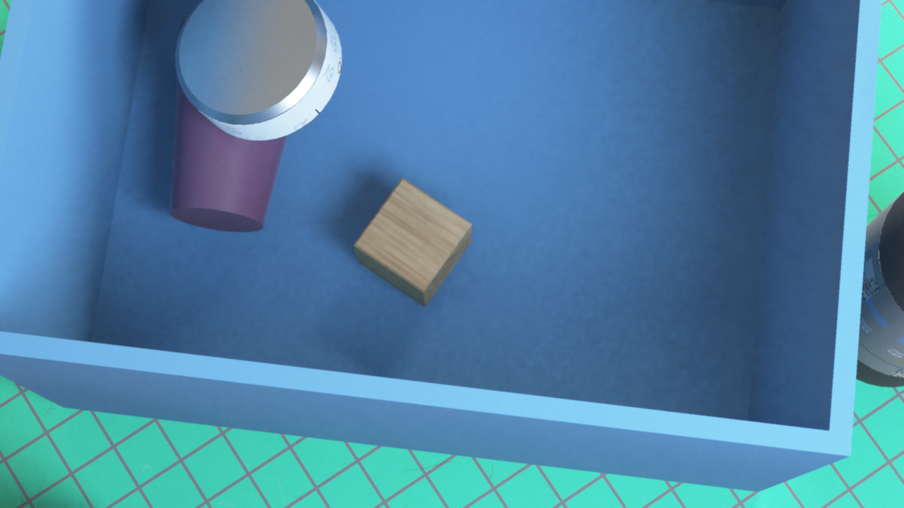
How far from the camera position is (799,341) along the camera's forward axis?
31.45 inches

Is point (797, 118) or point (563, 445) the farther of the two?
point (797, 118)

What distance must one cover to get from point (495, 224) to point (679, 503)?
0.192 meters

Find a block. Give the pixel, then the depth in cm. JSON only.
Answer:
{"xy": [413, 242], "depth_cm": 89.8}

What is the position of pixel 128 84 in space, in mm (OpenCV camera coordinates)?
(-190, -100, 953)

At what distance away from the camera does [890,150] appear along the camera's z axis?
0.961 metres

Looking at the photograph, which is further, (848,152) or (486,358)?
(486,358)

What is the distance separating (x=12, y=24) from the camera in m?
0.747

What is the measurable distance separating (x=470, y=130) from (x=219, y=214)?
6.39 inches

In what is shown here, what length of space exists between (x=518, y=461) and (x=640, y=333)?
10.3cm

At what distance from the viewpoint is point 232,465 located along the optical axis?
3.026 ft

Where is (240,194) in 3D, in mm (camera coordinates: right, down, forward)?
(-116, -33, 891)

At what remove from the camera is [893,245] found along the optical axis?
76.2cm

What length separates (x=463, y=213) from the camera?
951 millimetres

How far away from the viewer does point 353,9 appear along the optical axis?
97.8 centimetres

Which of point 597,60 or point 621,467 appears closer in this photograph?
point 621,467

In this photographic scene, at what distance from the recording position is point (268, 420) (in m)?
0.857

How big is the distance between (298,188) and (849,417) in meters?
0.378
